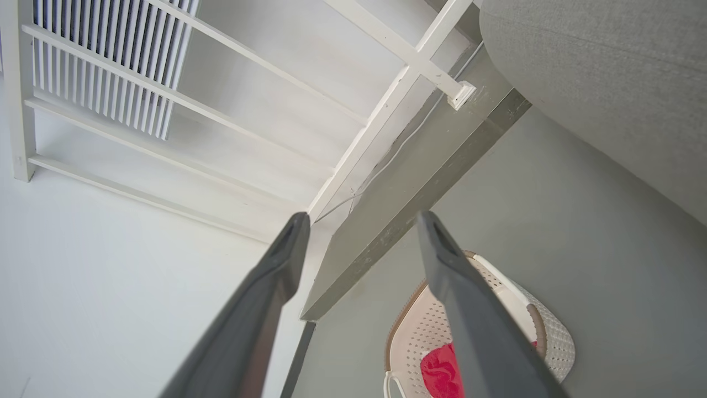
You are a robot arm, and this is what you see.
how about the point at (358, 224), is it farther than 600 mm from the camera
Yes
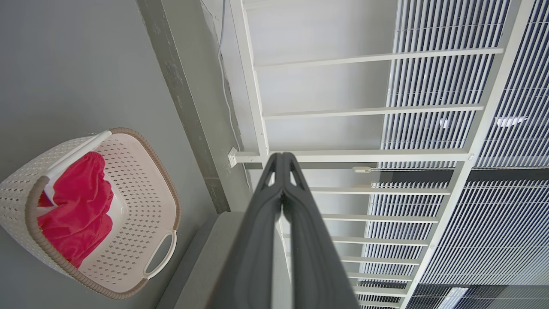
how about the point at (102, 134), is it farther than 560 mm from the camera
No
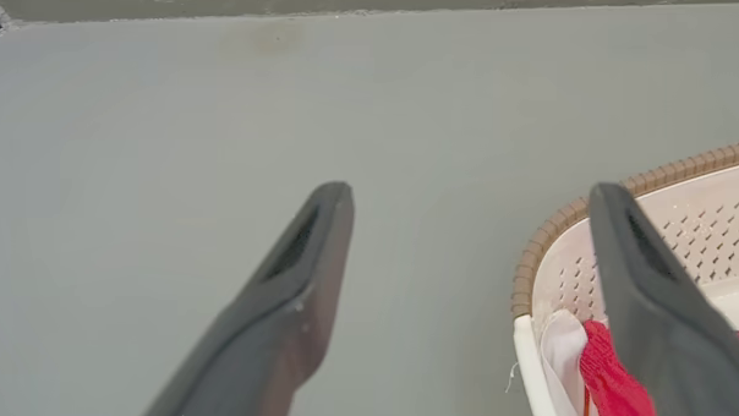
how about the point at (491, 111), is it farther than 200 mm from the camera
Yes
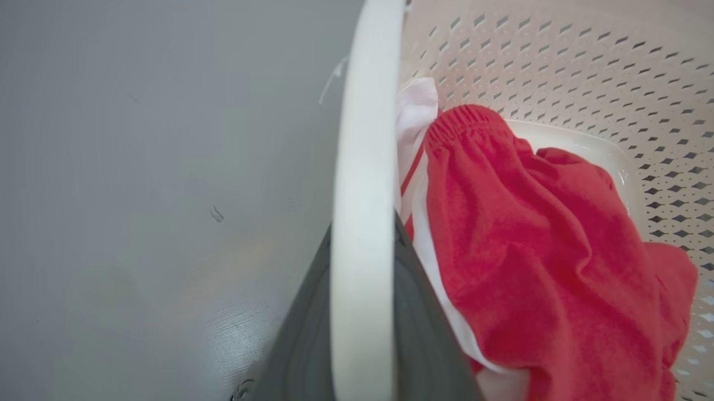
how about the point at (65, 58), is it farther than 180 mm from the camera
Yes
